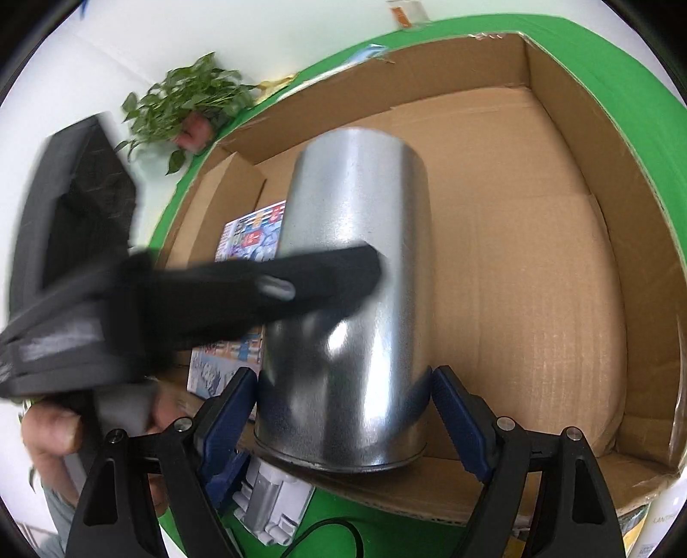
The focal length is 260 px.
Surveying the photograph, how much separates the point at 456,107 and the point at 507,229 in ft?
0.577

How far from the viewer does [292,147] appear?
1.168 ft

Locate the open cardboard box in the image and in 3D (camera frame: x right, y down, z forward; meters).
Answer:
[557,240], at (0.146, -0.040, 0.134)

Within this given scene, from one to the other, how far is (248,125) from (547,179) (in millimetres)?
384

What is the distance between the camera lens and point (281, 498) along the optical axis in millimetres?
167

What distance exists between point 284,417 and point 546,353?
148mm

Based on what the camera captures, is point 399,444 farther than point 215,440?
Yes

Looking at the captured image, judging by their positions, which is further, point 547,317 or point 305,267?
point 547,317

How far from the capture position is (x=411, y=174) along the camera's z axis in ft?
0.416

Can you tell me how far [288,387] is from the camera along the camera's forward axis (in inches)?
4.02

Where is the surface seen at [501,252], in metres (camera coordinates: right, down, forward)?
(0.106, -0.031, 0.155)

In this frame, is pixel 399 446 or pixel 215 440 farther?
pixel 399 446

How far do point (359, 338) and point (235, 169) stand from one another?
0.336 meters

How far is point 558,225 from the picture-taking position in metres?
0.136

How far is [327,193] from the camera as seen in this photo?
12.1 centimetres

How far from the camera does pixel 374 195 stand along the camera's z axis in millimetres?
116

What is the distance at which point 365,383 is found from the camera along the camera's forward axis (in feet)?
0.324

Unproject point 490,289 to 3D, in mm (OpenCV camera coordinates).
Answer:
(95, -6, 152)
